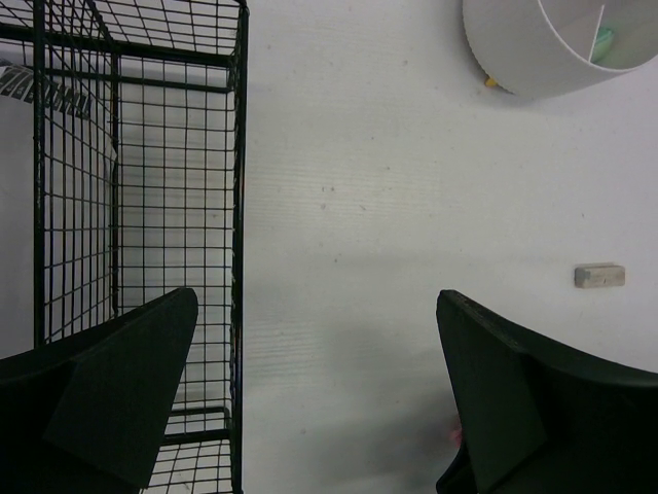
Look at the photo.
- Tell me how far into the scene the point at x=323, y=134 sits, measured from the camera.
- Around 0.320 m
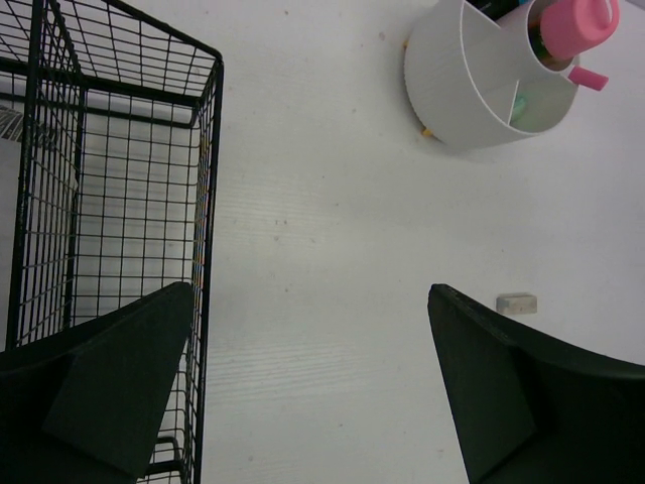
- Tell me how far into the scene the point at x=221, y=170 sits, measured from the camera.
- Around 0.316 m
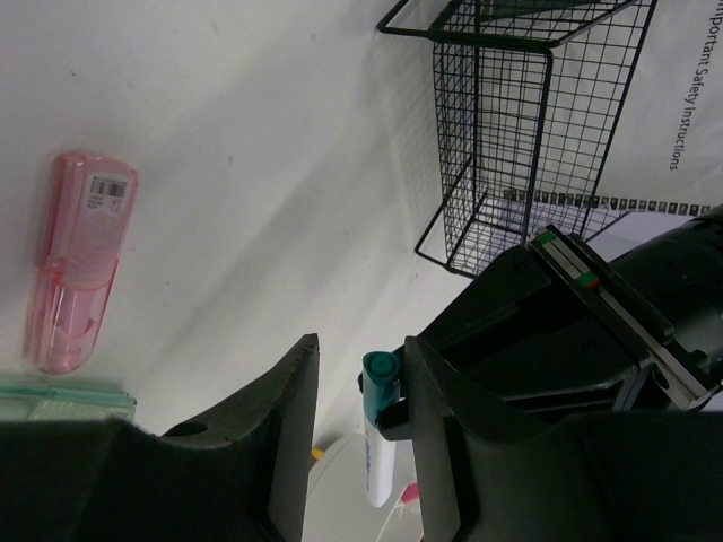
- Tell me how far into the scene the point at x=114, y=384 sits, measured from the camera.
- Around 0.203 m
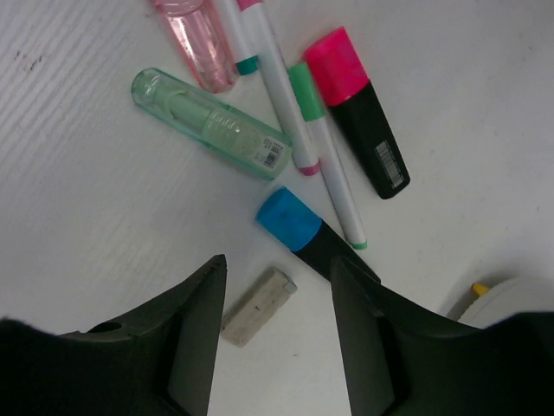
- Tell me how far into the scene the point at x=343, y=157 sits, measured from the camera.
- Around 0.212 m
